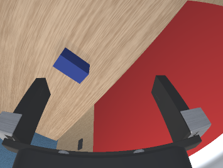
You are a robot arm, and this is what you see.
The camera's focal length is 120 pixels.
Checking: how far is the block at <72, 65> from my camera right now?
(A) 1.011 metres
(B) 0.329 metres
(C) 0.577 metres
Answer:
B
Can you measure the block at <72, 65> to the spot at pixel <68, 35>?
(A) 0.058 metres
(B) 0.099 metres
(C) 0.033 metres
(D) 0.019 metres
Answer:
B
Is the spot at pixel <51, 119> further back in the scene than the spot at pixel <4, 48>?
(A) No
(B) Yes
Answer:
B
